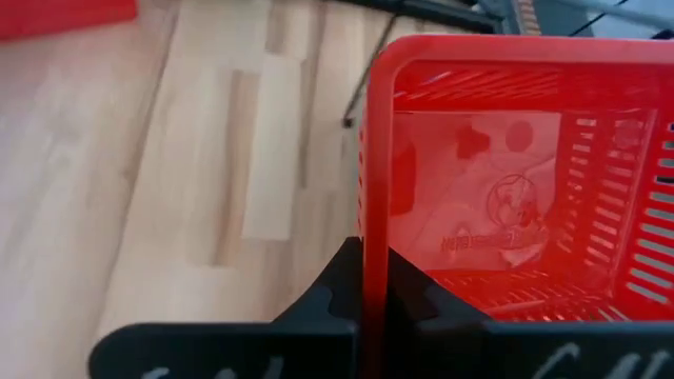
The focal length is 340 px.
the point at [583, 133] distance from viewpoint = 7 inches
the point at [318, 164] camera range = 13 inches
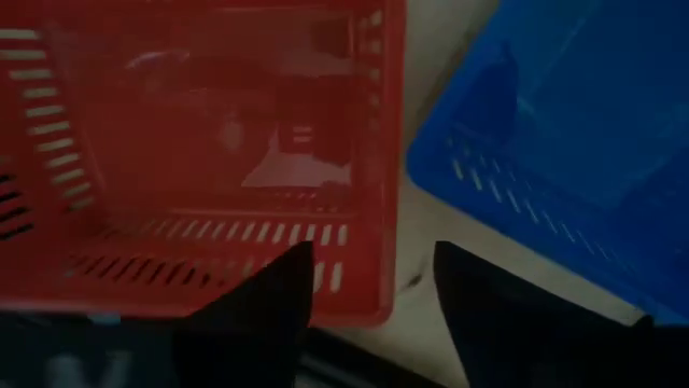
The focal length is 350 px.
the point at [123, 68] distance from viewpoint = 6 inches
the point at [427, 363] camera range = 9 inches
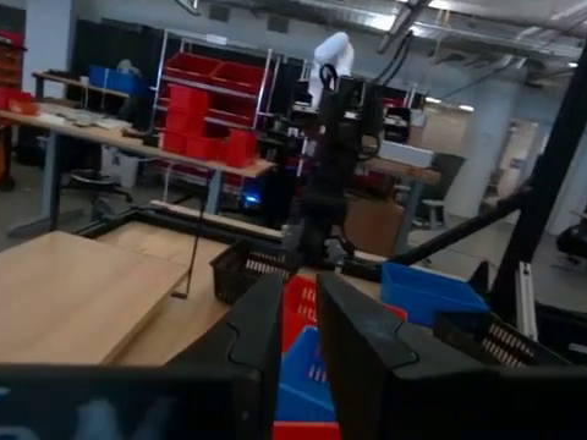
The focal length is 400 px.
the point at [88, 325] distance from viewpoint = 14 inches
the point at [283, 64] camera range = 171 inches
